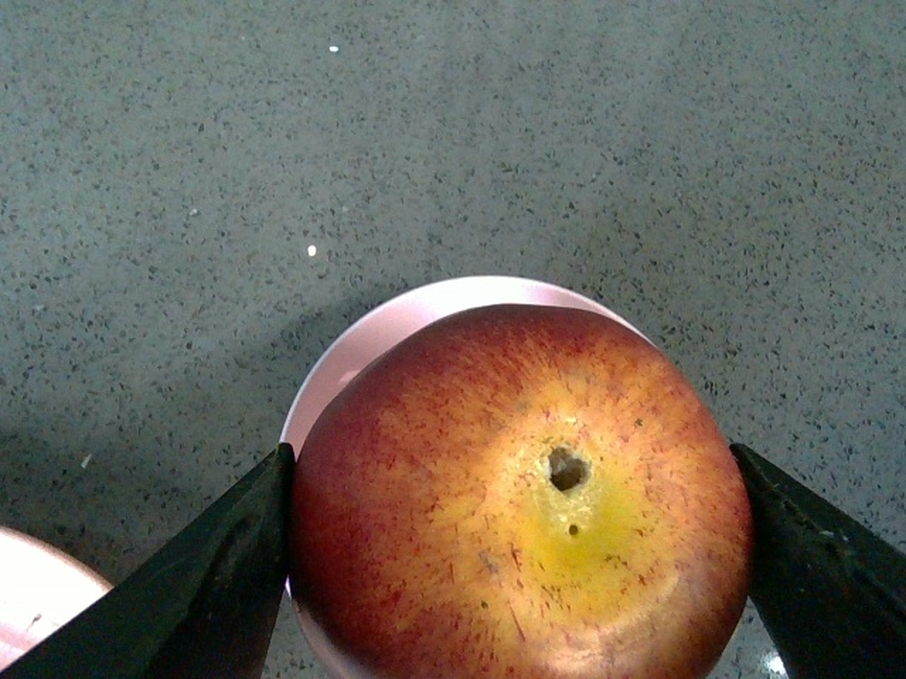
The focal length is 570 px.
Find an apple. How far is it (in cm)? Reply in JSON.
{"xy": [520, 502], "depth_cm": 7.4}
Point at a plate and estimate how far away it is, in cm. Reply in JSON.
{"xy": [48, 587], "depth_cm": 14.5}
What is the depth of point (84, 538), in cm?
16.7
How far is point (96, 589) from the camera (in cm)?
13.9
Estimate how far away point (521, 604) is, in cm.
6.9
